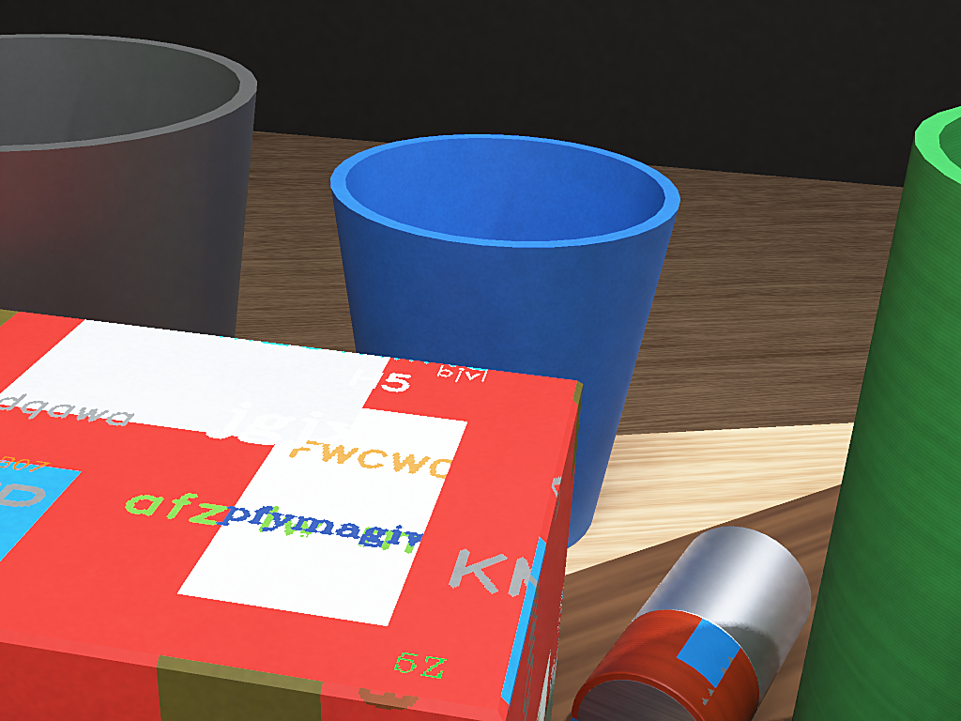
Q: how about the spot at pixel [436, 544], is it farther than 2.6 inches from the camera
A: Yes
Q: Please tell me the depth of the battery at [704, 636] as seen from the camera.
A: Somewhere near 8.0 inches.
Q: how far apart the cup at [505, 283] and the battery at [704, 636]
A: Just about 2.8 inches.
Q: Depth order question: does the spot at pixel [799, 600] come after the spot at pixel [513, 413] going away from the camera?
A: Yes
